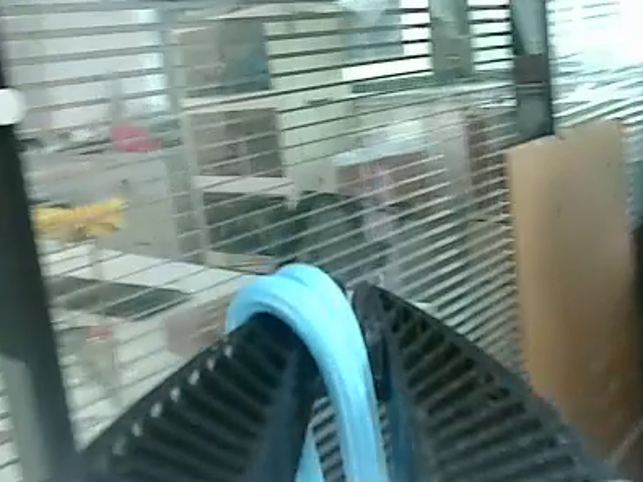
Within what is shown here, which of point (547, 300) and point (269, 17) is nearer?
point (269, 17)

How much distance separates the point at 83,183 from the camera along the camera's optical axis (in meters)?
0.76

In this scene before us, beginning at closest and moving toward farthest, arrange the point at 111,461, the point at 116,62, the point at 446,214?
the point at 111,461 → the point at 116,62 → the point at 446,214

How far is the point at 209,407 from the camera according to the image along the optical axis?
0.11m

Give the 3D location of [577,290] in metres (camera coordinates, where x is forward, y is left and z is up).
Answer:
(1.480, -0.525, -0.103)

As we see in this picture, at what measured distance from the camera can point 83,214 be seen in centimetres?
76.1

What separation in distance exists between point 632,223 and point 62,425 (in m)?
1.33

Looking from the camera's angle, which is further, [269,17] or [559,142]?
[559,142]

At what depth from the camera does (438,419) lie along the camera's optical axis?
0.10 metres

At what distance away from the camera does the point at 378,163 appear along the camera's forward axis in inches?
41.68

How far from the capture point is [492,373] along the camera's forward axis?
0.363 ft

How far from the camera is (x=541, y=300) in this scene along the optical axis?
1.39m

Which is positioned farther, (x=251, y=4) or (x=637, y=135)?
(x=637, y=135)

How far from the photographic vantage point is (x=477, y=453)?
94mm

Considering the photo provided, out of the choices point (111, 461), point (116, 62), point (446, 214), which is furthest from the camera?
point (446, 214)

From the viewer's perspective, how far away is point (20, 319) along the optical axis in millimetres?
708

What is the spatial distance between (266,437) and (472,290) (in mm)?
1175

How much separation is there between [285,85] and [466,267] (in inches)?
19.12

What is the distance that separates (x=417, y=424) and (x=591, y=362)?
1.58 metres

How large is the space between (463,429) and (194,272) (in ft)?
2.56

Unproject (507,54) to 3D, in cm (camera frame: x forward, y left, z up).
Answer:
(124.2, -32.3, 32.5)

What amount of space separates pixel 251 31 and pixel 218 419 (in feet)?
2.71

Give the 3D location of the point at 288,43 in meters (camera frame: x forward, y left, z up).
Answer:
(0.917, 0.041, 0.249)
